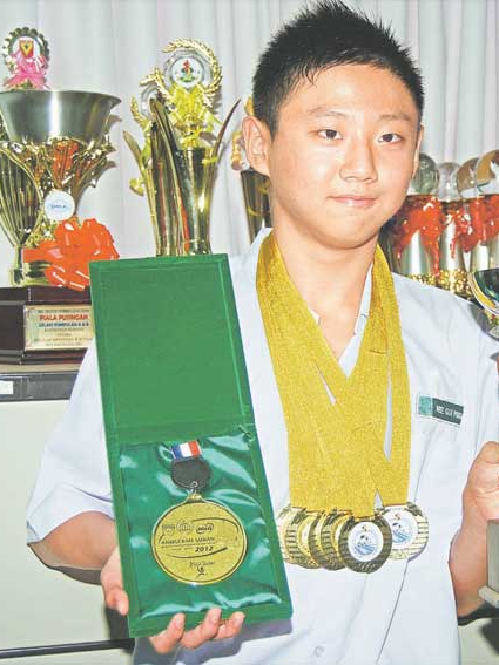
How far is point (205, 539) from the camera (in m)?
0.953
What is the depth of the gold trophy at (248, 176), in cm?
183.4
